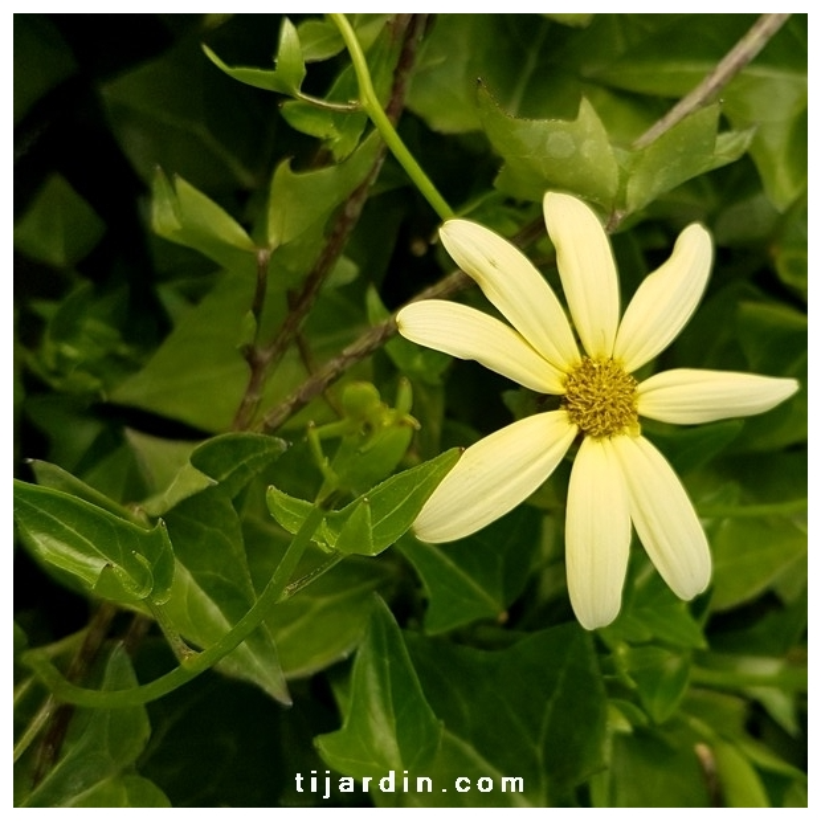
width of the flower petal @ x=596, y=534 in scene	1 cm
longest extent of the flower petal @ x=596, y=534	3 cm
